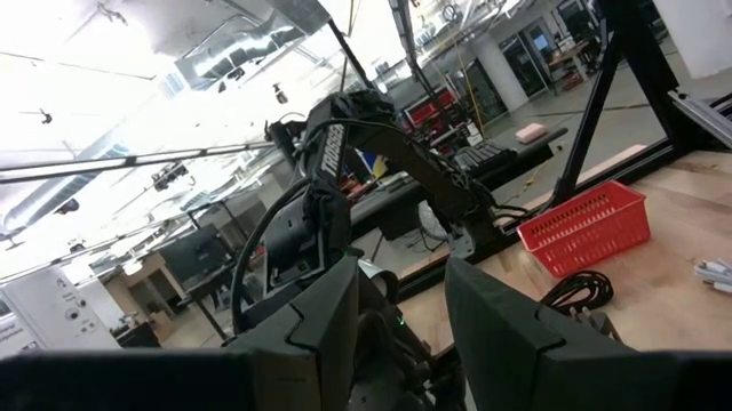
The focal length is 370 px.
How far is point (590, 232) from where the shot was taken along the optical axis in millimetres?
515

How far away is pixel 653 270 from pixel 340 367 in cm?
52.3

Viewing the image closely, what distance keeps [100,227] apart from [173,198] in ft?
2.737

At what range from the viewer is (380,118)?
50.4 centimetres

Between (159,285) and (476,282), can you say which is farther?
(159,285)

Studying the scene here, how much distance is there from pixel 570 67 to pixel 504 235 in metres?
4.581

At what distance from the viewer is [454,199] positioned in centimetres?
63.2

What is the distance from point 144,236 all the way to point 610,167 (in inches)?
190.24

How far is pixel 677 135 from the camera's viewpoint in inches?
24.12

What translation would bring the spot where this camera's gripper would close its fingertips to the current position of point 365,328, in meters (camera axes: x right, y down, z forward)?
(-0.013, 0.074, 0.180)

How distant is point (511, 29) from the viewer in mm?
4309

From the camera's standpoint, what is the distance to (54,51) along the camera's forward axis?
104.33 inches

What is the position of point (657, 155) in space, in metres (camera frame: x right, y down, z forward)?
(0.509, -0.094, 0.647)

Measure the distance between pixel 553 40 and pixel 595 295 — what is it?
4.793 meters

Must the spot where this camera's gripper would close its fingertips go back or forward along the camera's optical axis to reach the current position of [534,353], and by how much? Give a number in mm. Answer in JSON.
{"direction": "back", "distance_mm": 50}

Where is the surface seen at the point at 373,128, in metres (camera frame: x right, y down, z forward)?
(0.005, -0.105, 0.482)

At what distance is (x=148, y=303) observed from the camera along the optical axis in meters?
4.109

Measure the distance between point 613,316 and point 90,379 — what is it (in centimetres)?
50.2

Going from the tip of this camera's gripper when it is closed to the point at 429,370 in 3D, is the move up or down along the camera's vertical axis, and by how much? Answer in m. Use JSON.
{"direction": "down", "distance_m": 0.114}

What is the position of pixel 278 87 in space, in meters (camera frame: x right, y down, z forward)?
(-1.063, -1.430, 4.331)

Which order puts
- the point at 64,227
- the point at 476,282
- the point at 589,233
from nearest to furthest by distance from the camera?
the point at 476,282
the point at 589,233
the point at 64,227

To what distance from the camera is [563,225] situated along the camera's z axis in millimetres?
590

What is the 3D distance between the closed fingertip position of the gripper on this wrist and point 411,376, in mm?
195

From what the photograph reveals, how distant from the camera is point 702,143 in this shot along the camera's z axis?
1.993 ft

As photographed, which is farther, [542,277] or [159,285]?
[159,285]

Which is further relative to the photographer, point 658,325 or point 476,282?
point 658,325

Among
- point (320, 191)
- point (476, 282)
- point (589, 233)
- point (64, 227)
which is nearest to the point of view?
point (476, 282)
